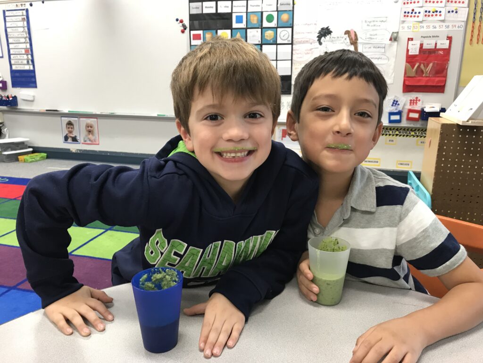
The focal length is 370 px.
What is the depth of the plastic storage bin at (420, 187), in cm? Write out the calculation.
Endpoints: (407, 174), (431, 206)
Actual size ~ 18.7 cm
Size in pixels = sqrt((431 - 407)**2 + (206 - 174)**2) = 40 px
Depth = focal length * actual size / size in pixels = 370 * 18.7 / 40 = 173.0 cm
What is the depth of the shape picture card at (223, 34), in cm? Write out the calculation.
Endpoints: (217, 33), (231, 33)
Actual size ~ 11.2 cm
Size in pixels = 231 - 217 = 14 px
Depth = focal length * actual size / size in pixels = 370 * 11.2 / 14 = 296.0 cm
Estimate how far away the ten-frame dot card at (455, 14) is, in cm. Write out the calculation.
Endpoints: (445, 13), (467, 14)
Actual size ~ 15.2 cm
Size in pixels = sqrt((467 - 445)**2 + (14 - 13)**2) = 22 px
Depth = focal length * actual size / size in pixels = 370 * 15.2 / 22 = 255.6 cm
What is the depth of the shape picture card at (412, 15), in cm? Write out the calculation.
Endpoints: (401, 14), (423, 14)
Actual size ~ 15.0 cm
Size in pixels = 423 - 401 = 22 px
Depth = focal length * actual size / size in pixels = 370 * 15.0 / 22 = 252.3 cm
